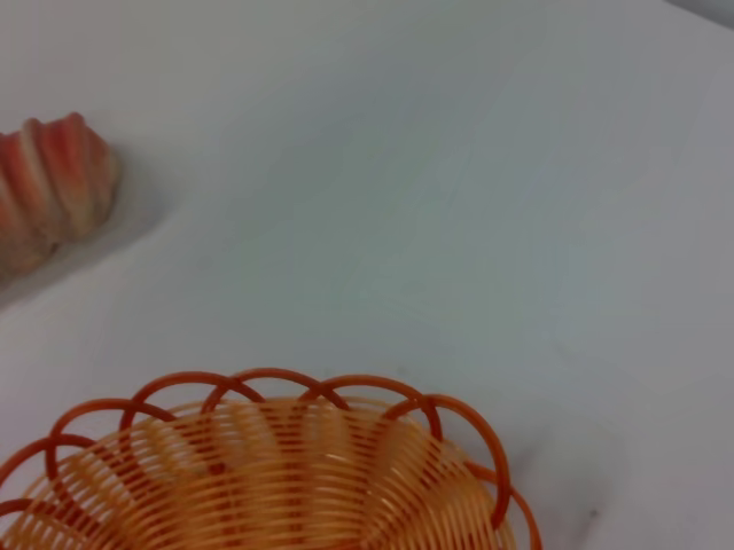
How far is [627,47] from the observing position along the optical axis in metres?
0.330

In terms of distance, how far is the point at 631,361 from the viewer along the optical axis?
10.12 inches

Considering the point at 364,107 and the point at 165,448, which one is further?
the point at 364,107

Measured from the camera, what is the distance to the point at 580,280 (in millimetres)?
275

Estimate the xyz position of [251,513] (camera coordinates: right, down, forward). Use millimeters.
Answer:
(-40, 78, 228)

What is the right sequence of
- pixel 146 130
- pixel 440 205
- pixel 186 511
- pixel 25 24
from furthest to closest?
pixel 25 24
pixel 146 130
pixel 440 205
pixel 186 511

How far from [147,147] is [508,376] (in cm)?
20.6

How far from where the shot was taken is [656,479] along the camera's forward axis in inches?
9.29

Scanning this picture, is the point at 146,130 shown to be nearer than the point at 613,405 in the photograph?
No

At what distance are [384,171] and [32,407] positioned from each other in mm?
176

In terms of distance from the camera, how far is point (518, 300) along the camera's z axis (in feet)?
0.900

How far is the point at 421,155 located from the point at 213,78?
0.120 metres

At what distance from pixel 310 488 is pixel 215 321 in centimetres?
9.0

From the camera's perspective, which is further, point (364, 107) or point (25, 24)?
point (25, 24)

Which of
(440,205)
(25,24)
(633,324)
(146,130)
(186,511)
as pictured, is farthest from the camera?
(25,24)

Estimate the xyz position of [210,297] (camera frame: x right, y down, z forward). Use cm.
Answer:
(-6.9, 0.9, 29.4)

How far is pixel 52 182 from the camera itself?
0.973 feet

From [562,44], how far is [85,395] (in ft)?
0.875

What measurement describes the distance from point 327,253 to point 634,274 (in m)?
0.124

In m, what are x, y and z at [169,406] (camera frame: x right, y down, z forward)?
(-0.080, 0.050, 0.271)

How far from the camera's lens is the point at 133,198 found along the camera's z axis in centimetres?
32.5

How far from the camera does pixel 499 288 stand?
0.913 ft

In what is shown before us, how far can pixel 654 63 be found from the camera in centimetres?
32.3
